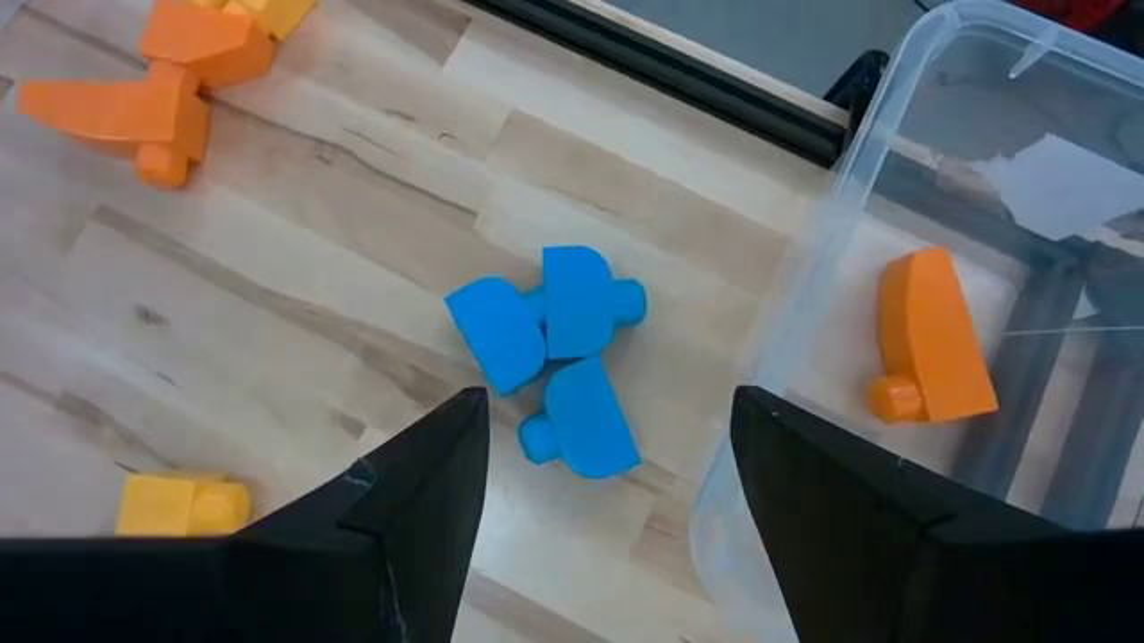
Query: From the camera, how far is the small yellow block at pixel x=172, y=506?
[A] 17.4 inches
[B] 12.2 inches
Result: [B]
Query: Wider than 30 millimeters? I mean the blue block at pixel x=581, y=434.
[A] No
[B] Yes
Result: [B]
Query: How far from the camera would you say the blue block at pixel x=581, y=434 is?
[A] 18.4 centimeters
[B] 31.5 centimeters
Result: [B]
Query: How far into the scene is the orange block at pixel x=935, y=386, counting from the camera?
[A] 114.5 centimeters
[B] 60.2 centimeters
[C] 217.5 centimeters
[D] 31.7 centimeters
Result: [D]
